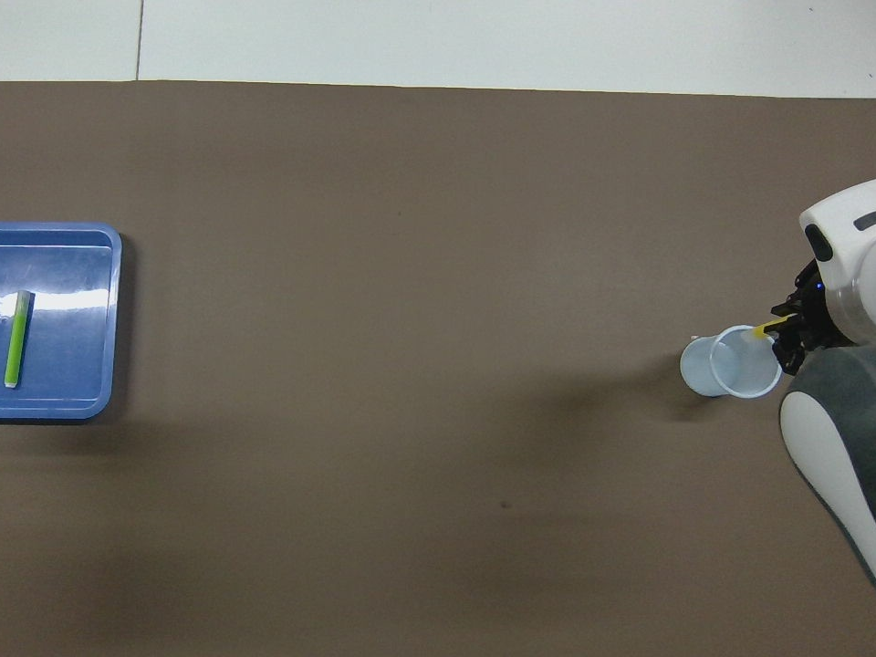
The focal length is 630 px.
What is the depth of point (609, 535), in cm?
84.7
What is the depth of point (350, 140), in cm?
92.7
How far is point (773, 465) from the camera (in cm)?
86.0
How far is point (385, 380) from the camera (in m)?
0.873
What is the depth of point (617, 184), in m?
0.923
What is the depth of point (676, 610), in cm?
82.8
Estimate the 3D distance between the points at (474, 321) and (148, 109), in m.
0.573
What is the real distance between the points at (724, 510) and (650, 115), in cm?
57.8
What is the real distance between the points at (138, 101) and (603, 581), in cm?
94.7
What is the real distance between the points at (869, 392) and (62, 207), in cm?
94.8
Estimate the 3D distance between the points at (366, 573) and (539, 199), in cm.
58.0
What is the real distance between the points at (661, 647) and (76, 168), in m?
1.045
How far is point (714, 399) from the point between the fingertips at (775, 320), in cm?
22.1
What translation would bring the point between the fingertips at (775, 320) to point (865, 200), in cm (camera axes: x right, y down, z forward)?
-4.9, -9.0, -19.7
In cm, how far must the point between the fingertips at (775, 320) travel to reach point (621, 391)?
24.1
